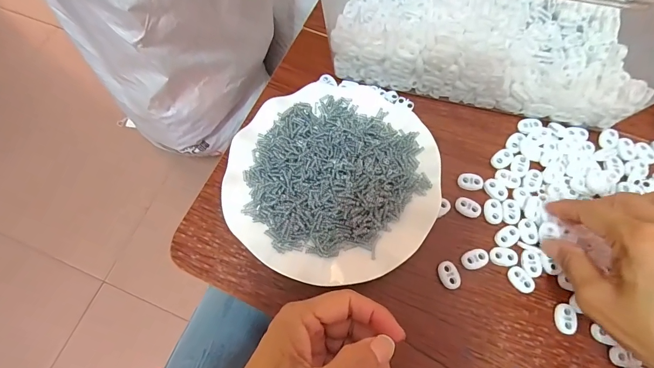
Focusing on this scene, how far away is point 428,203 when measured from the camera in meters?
0.297

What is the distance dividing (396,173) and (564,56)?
22.6 cm

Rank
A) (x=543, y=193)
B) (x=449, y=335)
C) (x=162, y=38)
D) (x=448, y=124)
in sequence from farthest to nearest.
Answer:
1. (x=162, y=38)
2. (x=448, y=124)
3. (x=543, y=193)
4. (x=449, y=335)

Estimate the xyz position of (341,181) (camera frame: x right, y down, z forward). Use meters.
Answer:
(0.013, -0.002, 0.308)

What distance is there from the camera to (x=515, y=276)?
11.38 inches

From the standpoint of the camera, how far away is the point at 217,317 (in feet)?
1.377

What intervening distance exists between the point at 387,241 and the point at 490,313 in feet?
0.331

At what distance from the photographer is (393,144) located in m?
0.319

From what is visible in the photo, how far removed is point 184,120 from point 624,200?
66.0 cm

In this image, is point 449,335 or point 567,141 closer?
point 449,335

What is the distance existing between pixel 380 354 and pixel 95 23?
0.575 metres

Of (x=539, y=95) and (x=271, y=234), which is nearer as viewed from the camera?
(x=271, y=234)

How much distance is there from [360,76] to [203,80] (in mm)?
403

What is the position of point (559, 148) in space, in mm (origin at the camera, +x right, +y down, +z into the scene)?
(216, -33, 324)

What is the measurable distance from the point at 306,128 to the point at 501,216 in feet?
0.633

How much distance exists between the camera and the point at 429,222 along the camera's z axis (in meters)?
0.291

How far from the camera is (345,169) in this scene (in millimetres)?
311

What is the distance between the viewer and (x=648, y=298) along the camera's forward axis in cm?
20.3

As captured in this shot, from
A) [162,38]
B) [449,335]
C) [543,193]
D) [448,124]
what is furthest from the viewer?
[162,38]

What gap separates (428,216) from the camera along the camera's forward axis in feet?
0.961

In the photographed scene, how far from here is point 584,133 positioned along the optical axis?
13.12 inches

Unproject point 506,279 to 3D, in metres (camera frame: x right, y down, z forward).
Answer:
(0.150, 0.080, 0.292)

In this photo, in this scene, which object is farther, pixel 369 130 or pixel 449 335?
pixel 369 130
